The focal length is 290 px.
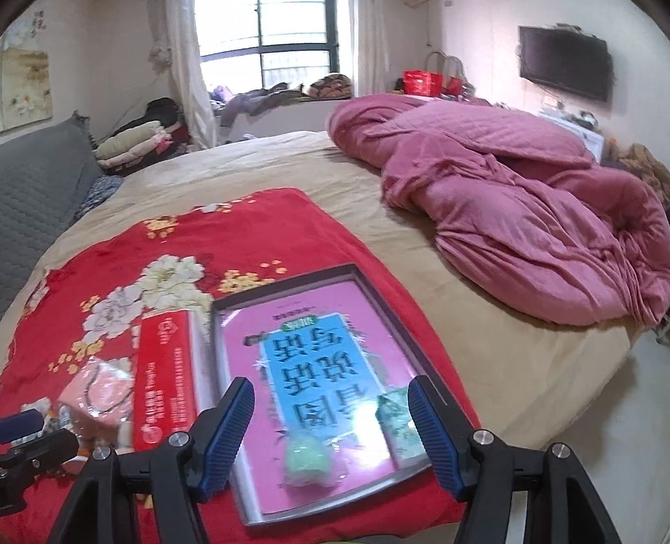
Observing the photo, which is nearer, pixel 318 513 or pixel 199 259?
pixel 318 513

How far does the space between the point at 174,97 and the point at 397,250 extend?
9.179 ft

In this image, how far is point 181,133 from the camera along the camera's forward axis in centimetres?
195.2

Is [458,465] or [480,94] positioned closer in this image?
[458,465]

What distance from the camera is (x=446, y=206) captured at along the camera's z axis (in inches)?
18.85

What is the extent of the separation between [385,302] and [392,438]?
0.581 feet

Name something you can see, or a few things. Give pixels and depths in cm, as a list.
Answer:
- mint tissue pack (398, 423): 23.3 cm
- dark-rimmed tray (243, 497): 18.6 cm
- pink plush purse (101, 395): 21.9 cm
- heaped pink quilt (522, 213): 39.5 cm
- red flowered blanket (102, 269): 53.3 cm
- red box (164, 382): 21.7 cm

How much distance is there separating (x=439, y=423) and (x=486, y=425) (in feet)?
0.824

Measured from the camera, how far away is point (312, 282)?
43.1 cm

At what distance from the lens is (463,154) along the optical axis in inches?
24.98

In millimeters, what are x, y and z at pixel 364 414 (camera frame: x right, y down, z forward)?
(31, 147, 270)

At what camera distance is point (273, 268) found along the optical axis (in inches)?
19.44

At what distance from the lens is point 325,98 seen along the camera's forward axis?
8.707ft

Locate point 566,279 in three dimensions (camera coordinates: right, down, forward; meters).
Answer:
(0.371, -0.001, 0.348)

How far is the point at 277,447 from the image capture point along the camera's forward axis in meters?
0.242

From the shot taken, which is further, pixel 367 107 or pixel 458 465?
pixel 367 107

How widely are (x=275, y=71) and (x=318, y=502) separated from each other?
12.763 ft

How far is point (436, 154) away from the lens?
0.646 metres
